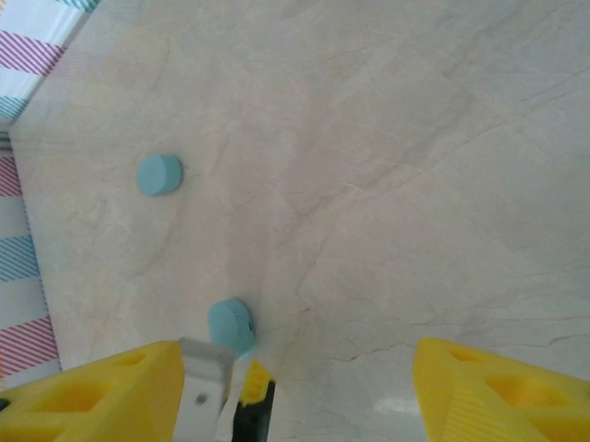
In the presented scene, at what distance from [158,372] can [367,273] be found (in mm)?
215

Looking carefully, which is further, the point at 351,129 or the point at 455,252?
the point at 351,129

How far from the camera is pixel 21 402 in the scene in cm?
6.2

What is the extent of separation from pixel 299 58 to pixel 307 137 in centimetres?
6.4

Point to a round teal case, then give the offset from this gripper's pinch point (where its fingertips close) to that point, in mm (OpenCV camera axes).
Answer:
(159,174), offset (-141, -86, 289)

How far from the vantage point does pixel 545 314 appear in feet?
0.68

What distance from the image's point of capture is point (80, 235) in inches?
22.54

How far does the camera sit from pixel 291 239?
1.035ft

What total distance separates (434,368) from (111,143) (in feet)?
1.66

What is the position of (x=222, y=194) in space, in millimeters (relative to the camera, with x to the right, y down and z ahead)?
(-68, -28, 362)

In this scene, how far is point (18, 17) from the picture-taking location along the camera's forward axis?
0.47 metres

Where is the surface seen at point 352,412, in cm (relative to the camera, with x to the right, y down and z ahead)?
(5.1, 15.7, 29.7)

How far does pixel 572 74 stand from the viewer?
18.9 centimetres

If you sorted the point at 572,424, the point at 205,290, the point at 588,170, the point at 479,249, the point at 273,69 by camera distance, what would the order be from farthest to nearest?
1. the point at 205,290
2. the point at 273,69
3. the point at 479,249
4. the point at 588,170
5. the point at 572,424

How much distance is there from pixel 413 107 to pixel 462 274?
11.5 centimetres

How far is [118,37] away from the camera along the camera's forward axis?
44.4cm

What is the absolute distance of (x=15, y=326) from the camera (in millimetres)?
699

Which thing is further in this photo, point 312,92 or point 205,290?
point 205,290
